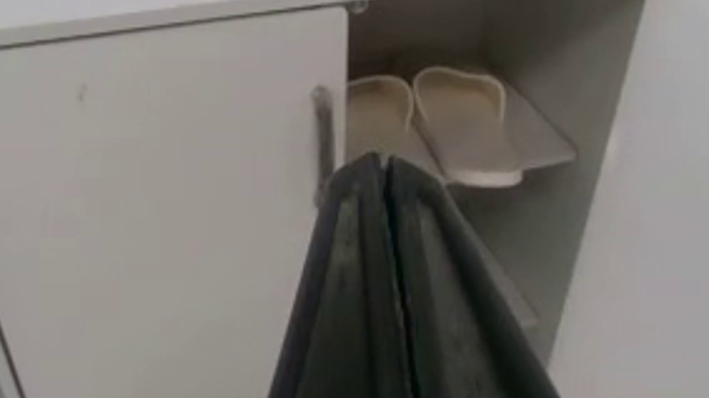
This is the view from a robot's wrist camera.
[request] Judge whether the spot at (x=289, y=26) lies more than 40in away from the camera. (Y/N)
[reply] N.
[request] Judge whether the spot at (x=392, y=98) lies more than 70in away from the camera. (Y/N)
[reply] N.
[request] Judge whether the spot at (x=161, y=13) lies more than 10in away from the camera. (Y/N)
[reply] Y.
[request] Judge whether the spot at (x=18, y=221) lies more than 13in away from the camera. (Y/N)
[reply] Y.
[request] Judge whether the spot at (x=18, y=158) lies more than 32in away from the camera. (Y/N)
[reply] N.
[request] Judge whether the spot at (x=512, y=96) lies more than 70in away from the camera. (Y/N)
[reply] N.
